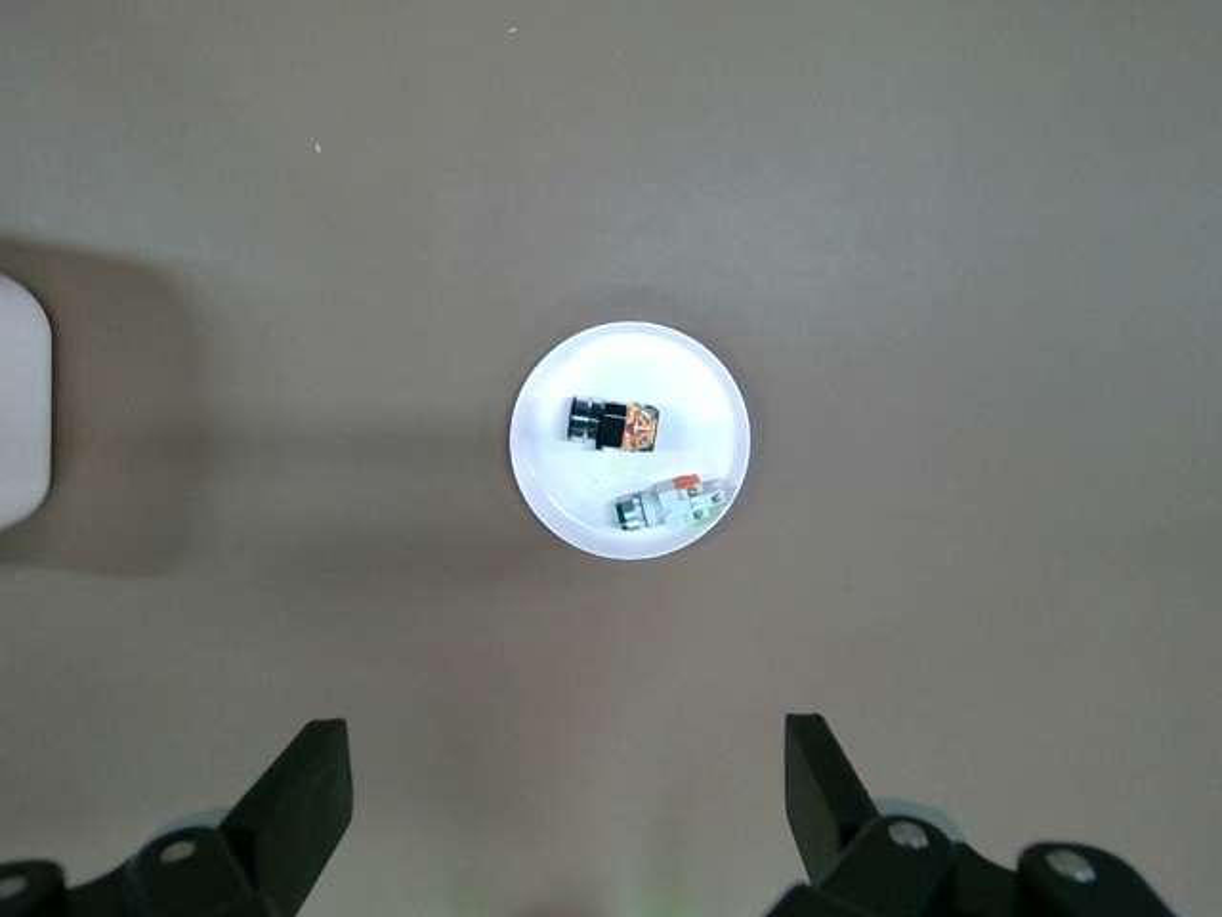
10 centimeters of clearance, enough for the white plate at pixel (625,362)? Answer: No
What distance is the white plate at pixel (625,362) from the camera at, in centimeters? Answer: 56.9 centimeters
